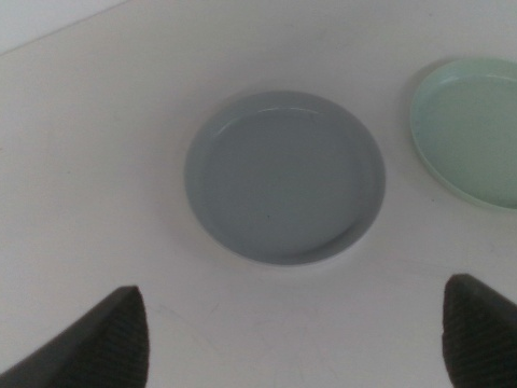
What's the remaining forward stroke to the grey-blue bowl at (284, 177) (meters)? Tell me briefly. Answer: Around 0.364 m to go.
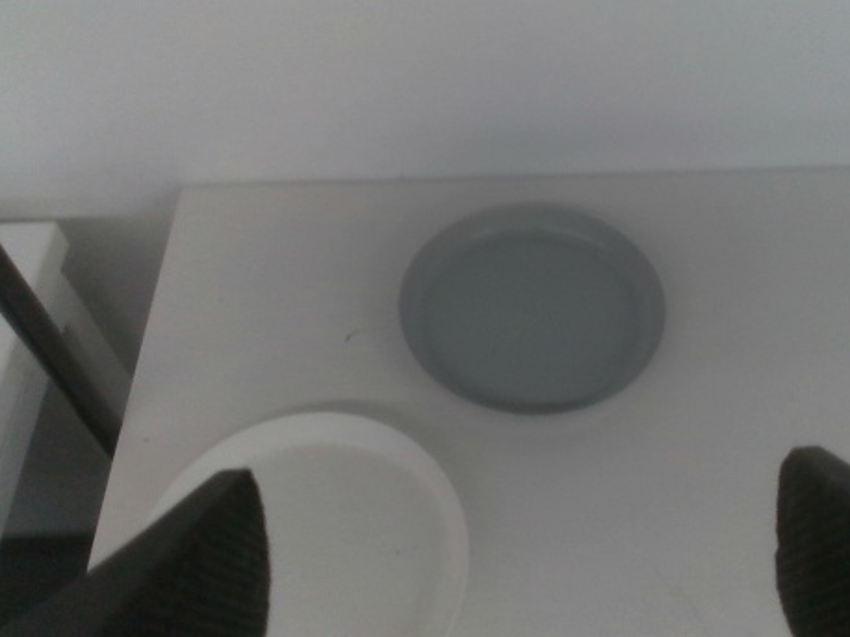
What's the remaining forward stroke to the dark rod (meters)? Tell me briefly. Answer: Around 0.310 m to go.
